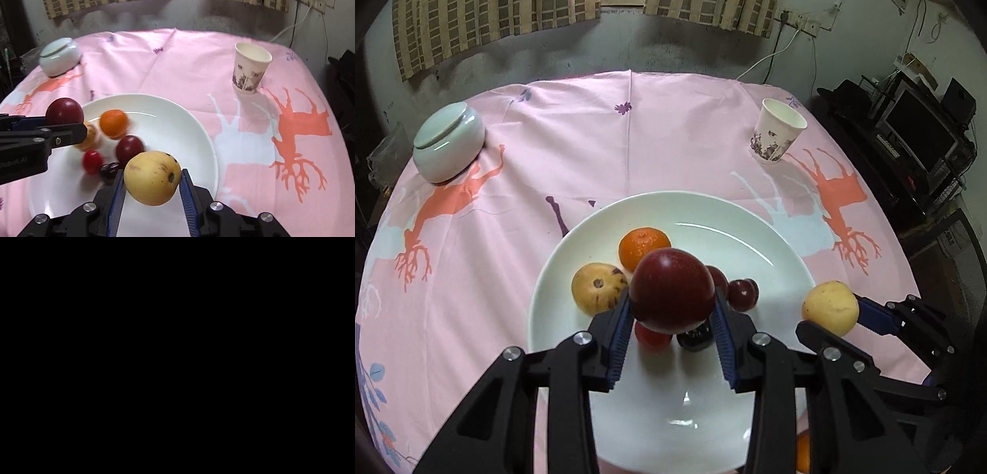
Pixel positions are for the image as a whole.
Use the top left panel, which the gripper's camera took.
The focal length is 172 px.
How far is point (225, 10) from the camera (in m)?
0.713
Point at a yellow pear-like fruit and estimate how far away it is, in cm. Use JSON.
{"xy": [152, 178], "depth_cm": 9.4}
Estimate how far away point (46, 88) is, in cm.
40.5
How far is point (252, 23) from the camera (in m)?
0.708
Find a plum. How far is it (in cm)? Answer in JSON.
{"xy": [64, 112], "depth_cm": 14.3}
